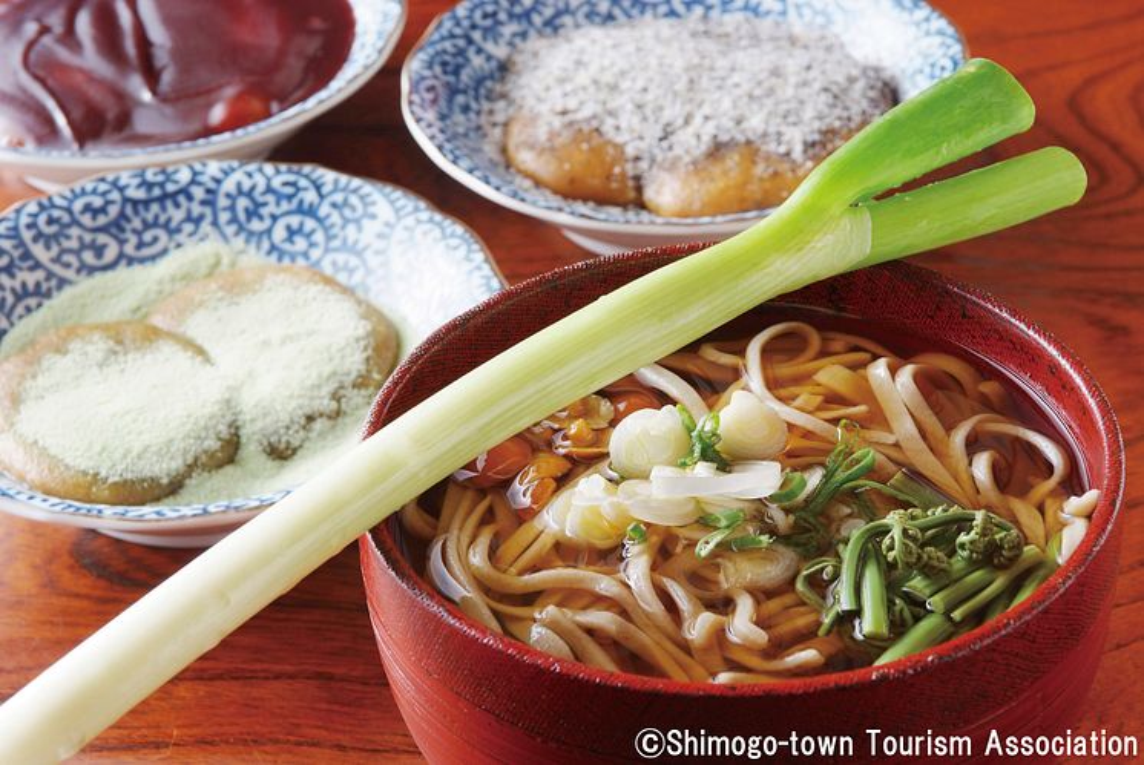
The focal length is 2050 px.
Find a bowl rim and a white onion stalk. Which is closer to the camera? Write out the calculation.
Bowl rim: at (788, 686), depth ~ 37.5 cm
White onion stalk: at (718, 480), depth ~ 43.9 cm
Comparison: 37.5 < 43.9
Answer: bowl rim
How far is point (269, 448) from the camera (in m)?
0.597
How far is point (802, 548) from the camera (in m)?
0.439
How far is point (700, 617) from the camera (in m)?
0.434
